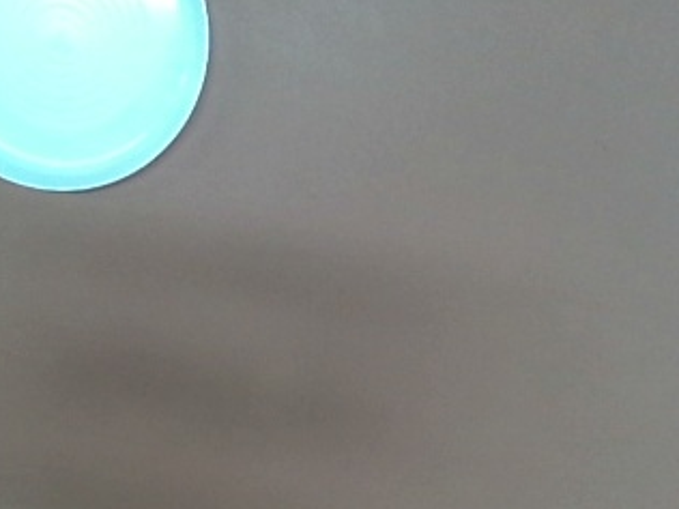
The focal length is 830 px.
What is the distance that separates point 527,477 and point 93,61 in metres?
0.426

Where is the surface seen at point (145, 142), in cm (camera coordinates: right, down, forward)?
(-12.5, -7.1, 53.0)

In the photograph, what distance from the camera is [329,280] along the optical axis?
0.574 metres

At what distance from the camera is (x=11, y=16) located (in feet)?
1.666

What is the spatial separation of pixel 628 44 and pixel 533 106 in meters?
0.070

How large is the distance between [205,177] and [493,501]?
12.68 inches

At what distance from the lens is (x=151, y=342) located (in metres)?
0.562

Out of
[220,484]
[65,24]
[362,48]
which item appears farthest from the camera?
[220,484]

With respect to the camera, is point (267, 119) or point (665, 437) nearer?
point (267, 119)

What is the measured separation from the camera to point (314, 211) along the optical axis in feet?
1.846

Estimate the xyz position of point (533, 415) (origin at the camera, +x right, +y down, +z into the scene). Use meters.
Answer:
(0.140, 0.118, 0.618)

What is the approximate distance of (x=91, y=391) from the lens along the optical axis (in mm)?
562

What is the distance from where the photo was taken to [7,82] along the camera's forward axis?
51.5cm

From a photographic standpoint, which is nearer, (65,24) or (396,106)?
(65,24)

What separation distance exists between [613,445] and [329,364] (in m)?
0.224

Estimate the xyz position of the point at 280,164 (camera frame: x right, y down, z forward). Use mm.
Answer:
(-40, -58, 553)

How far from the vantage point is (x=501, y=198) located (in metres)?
0.581

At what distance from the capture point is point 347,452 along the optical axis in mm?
600

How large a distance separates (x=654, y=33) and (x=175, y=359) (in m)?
0.379

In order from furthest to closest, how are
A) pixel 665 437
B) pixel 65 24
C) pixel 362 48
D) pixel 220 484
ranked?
pixel 665 437 > pixel 220 484 > pixel 362 48 > pixel 65 24

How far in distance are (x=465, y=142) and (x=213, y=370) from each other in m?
0.228

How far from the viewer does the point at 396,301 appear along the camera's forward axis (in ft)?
1.915

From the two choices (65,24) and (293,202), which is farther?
(293,202)
